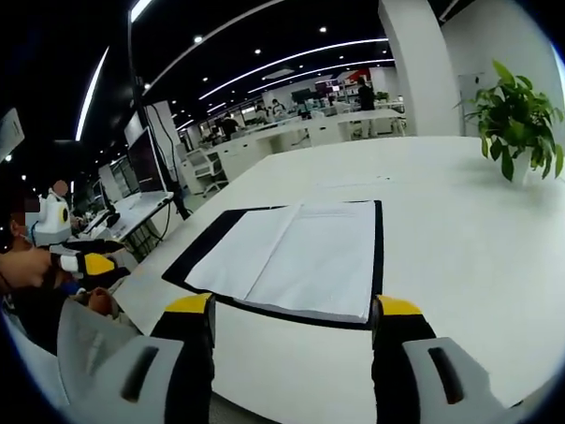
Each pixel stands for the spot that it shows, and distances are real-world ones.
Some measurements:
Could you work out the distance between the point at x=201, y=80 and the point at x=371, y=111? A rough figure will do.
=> Around 426 centimetres
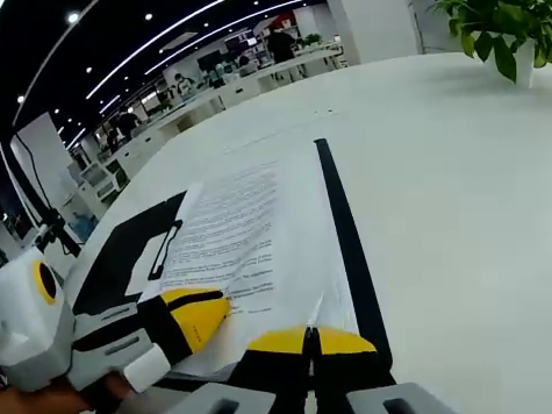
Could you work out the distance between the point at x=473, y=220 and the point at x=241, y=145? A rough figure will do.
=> Around 43 centimetres
